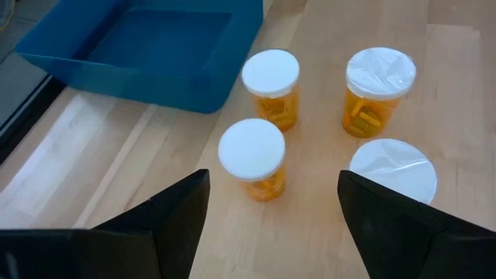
(1) To centre the dark blue tray at 156,51 in the next shot, should the wrist yaw left or right?
A: left
B: right
Solution: A: left
(2) If I flick the dark blue tray at 156,51 sideways toward whichever left-or-right border of the image is closest, does it go right or left?
A: left
B: right
Solution: A: left
(3) After spinning the image half a turn, is the white cap at 388,161 on the right-hand side?
A: no
B: yes
Solution: A: no
(4) Suppose a detector swapped the horizontal pixel positions of the white cap at 388,161 and the small pale bottle at 271,68, with x growing rightward. Would the x-value it gives the white cap at 388,161 be too large or too small?
A: too large
B: too small
Solution: B: too small
